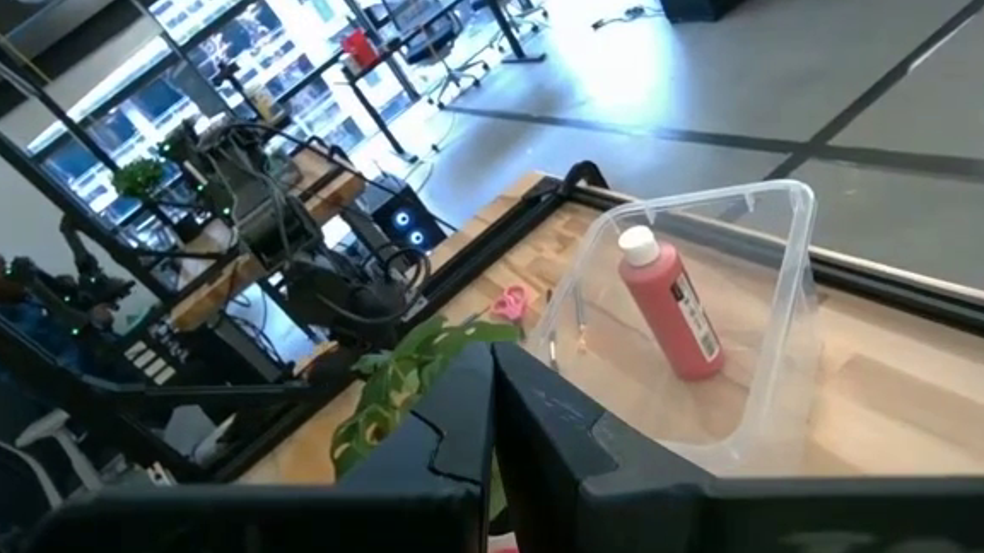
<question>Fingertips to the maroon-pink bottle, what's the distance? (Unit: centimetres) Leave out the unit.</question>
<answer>38.1</answer>
